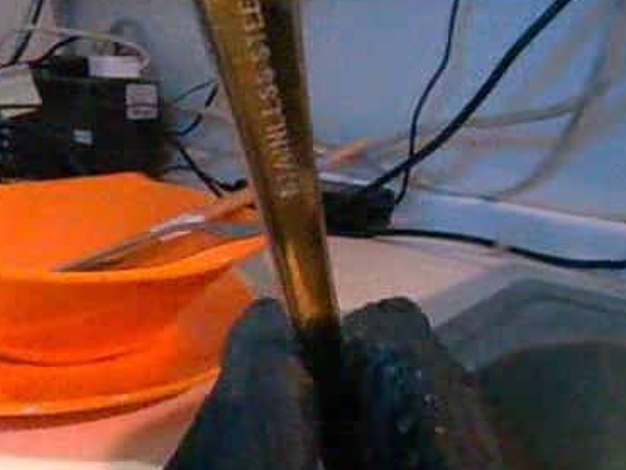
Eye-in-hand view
Is pixel (126, 9) located more distant from the camera compared to pixel (528, 335)? True or false? true
I'm trying to figure out if pixel (78, 450) or pixel (280, 403) is closer to the camera. Which? pixel (280, 403)
Depth difference? pixel (430, 229) vs. pixel (437, 389). In centimetres, please. 48.6 cm
Camera-to-pixel (232, 423) range in centimetres? 6.7 cm
Distance, pixel (280, 403) to pixel (126, 9) in centimetres? 76.9 cm
Between pixel (528, 335) and pixel (232, 423), what's the distance in centimetres? 34.5 cm
From pixel (78, 450), how far is pixel (430, 229) in centimetres? 37.5 cm
